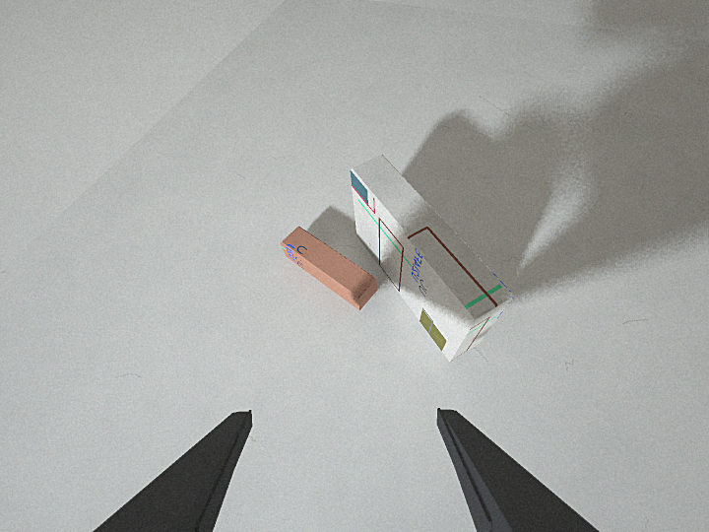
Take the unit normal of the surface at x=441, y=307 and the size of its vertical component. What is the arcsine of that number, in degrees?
about 0°
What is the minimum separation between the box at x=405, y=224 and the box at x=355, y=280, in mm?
about 9 mm
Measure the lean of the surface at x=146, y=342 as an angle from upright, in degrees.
about 90°
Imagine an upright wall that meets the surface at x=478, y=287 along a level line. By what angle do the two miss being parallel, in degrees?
about 90°
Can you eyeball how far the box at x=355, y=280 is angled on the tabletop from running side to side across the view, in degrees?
about 40°
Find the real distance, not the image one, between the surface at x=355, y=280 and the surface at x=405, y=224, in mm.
about 44 mm
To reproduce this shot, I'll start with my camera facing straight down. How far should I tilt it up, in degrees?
about 31°
